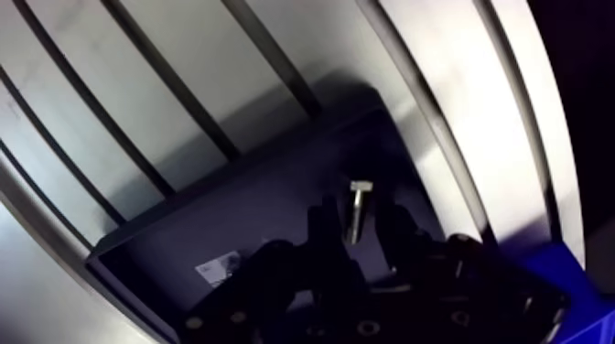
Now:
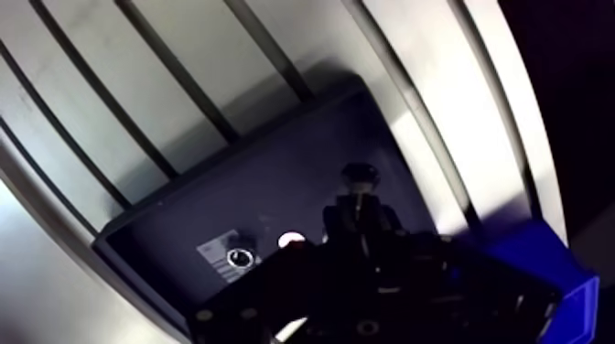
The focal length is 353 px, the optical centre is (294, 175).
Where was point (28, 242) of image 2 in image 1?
[22, 253]
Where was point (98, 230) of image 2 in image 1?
[93, 244]
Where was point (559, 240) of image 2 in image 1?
[576, 262]
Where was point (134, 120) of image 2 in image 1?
[126, 132]
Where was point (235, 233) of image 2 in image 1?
[236, 255]
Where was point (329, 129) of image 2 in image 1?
[340, 148]
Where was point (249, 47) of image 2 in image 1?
[251, 54]
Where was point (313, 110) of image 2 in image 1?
[323, 129]
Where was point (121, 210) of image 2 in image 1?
[115, 226]
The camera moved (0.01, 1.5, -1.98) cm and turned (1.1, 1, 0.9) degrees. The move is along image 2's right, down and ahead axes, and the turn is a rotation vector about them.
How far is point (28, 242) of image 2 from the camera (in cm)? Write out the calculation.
Match in image 1: (22, 253)
Lens distortion: too large to triangulate
Depth by eye ≈ 24.8 cm
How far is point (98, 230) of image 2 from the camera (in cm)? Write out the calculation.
Match in image 1: (93, 244)
Lens distortion: too large to triangulate
Depth by eye ≈ 24.8 cm
